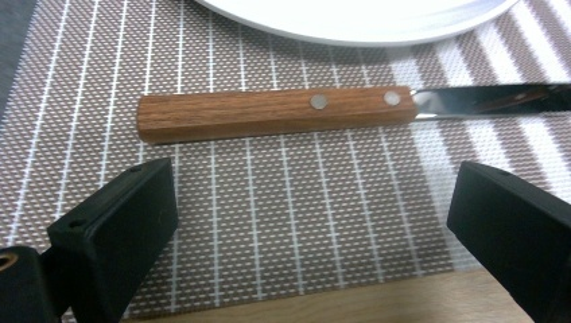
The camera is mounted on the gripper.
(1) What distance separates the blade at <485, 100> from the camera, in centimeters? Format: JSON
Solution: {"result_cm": 11.5}
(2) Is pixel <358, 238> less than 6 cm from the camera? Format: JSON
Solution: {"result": false}
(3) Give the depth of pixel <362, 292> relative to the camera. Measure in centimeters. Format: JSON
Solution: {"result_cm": 9.0}
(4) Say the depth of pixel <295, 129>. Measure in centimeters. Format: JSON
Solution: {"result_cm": 10.5}
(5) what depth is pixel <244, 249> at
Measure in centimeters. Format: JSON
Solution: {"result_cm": 9.3}
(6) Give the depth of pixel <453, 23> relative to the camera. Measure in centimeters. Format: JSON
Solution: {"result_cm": 11.4}
